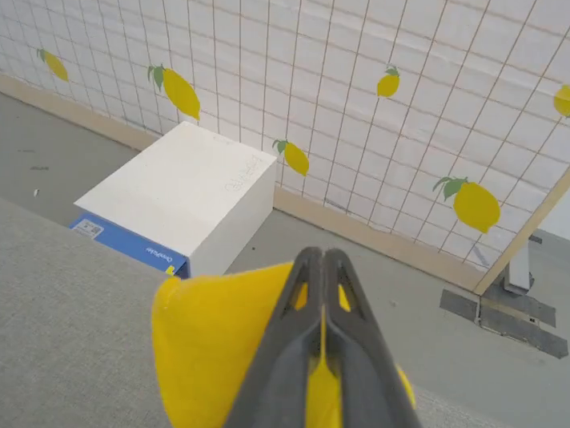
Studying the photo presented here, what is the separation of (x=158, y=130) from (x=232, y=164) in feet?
0.783

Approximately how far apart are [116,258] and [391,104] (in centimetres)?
44.8

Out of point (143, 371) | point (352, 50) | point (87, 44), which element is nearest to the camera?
point (143, 371)

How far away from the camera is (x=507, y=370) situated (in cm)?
66.1

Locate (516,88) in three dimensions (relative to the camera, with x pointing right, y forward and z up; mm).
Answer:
(304, 499, 164)

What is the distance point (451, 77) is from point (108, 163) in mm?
733

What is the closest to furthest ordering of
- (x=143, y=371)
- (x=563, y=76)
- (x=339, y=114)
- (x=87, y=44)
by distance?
(x=143, y=371) < (x=563, y=76) < (x=339, y=114) < (x=87, y=44)

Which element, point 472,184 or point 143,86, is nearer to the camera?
point 472,184

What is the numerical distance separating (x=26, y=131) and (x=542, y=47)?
1051mm

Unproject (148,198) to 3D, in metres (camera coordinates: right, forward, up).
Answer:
(-0.223, 0.663, 0.025)

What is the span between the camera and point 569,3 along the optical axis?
42.2cm

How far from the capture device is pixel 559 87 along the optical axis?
47.5 centimetres

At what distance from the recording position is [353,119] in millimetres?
638

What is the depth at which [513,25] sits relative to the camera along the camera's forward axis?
0.459 meters

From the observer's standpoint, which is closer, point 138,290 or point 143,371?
point 143,371

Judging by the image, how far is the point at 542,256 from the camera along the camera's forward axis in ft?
2.705

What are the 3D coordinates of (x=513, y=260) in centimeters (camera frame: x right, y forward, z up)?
(43.7, 72.4, -9.0)

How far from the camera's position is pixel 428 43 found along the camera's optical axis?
51.7cm

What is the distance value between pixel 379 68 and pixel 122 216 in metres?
0.452

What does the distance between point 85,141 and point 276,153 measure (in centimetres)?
49.5

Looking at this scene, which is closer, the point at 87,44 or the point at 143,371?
the point at 143,371

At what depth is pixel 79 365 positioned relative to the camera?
25.1 centimetres

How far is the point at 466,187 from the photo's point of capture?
61.9 cm
